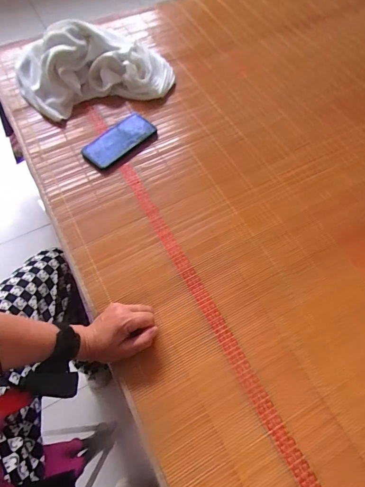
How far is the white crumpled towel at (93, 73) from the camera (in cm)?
75.6
